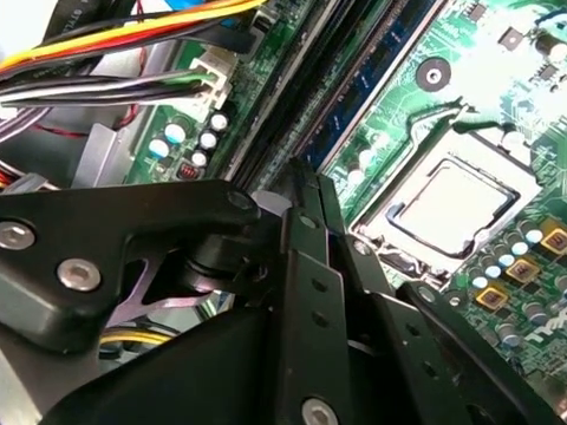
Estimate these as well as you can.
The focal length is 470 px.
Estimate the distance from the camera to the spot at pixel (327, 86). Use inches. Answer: About 6.6 in
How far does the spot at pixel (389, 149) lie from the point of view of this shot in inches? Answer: About 7.1 in
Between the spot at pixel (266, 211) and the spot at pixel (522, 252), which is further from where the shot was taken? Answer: The spot at pixel (522, 252)
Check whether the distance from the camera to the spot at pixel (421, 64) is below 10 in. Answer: Yes
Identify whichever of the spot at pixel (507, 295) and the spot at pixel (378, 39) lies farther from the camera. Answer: The spot at pixel (507, 295)
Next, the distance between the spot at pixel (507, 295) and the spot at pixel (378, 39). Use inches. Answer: About 4.9 in
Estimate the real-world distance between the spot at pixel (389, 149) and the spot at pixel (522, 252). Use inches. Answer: About 2.7 in
